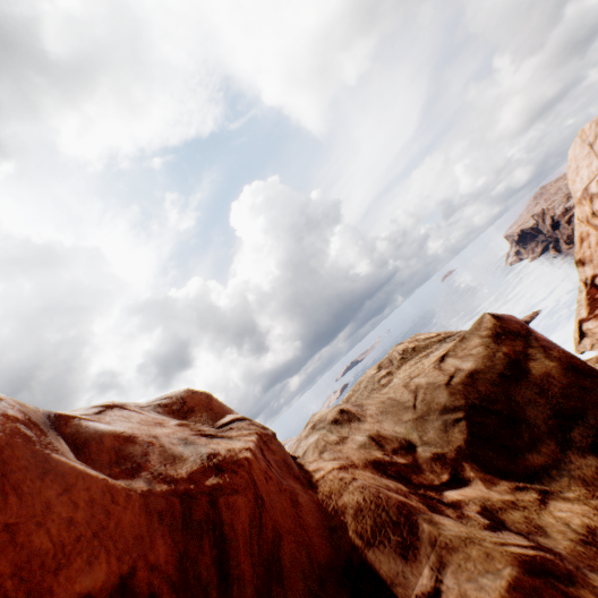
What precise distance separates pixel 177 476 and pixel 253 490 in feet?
3.30

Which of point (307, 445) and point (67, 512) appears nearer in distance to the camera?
point (67, 512)

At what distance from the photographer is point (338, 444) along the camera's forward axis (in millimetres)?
8567

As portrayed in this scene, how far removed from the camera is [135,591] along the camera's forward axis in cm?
299

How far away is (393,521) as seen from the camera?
5.01m

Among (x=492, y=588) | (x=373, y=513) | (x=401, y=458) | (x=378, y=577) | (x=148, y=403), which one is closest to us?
(x=492, y=588)

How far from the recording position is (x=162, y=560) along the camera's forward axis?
11.2ft

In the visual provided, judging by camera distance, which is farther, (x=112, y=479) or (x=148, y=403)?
(x=148, y=403)

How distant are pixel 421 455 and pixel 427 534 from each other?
319 centimetres

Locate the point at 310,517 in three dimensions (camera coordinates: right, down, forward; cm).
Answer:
(17, 327, 530)

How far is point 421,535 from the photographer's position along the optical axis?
4.69m

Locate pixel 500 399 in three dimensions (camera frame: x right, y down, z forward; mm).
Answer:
(4280, 2183, 7872)

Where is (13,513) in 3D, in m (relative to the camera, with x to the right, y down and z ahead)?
(-2.30, 1.74, 2.76)

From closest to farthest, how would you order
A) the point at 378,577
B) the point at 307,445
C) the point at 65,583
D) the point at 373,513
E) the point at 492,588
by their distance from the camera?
the point at 65,583
the point at 492,588
the point at 378,577
the point at 373,513
the point at 307,445

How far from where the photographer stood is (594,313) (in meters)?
62.6

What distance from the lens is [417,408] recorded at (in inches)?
366

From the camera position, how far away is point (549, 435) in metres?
6.93

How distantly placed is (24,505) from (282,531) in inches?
120

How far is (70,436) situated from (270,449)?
3573 millimetres

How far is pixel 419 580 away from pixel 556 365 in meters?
5.61

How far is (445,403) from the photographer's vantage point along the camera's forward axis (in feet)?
28.1

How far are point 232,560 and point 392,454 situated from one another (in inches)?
196
